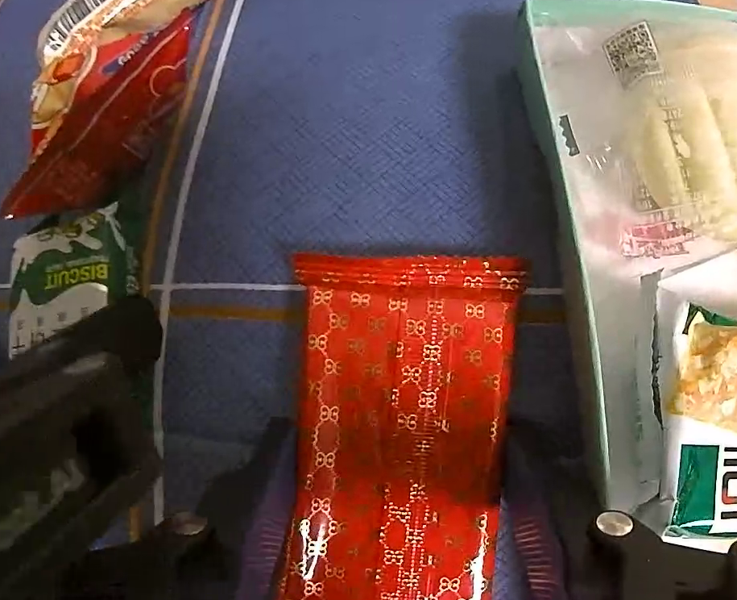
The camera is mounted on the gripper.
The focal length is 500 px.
At what distance from the camera does the point at [6, 168] appear, in metres? Reply in plain English. Depth: 0.171 m.
At what distance from the camera does the point at [421, 39] appear, in metres? Reply in plain English. Depth: 0.153 m.
At what distance from the camera does the point at [68, 92] appear, in metres? Reply in plain English. Depth: 0.113 m.
At what distance from the camera does the point at [235, 157] appear, in metres? Reply in plain English. Depth: 0.152 m.
At what distance from the camera does the point at [577, 543] appear, in metres? Reply in plain English. Depth: 0.069 m.
At what distance from the camera does the point at [453, 400] appear, in metres? Reply in plain English. Depth: 0.113 m.
Give me the range from the camera to the point at [528, 445]. I need it in metres. Reply in plain English. About 0.100 m from the camera.
